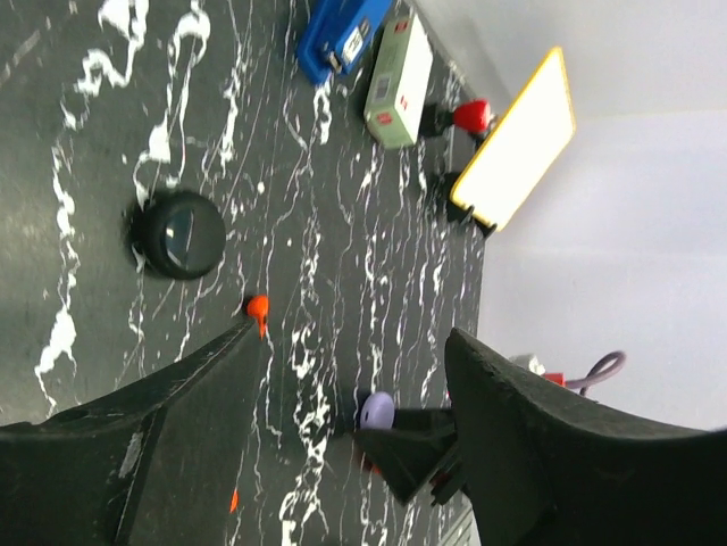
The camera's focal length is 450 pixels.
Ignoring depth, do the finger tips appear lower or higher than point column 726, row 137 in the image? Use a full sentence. In the image, the finger tips appear lower than point column 726, row 137.
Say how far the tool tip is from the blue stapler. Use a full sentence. Measured at the fingertips, my distance to the blue stapler is 261 millimeters.
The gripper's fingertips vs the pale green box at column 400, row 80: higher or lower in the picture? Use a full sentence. The gripper's fingertips are lower in the picture.
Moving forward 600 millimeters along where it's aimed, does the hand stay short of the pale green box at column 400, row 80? No.
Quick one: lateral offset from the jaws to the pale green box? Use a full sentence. Relative to the jaws, the side-to-side position of the pale green box is 40 millimeters to the right.
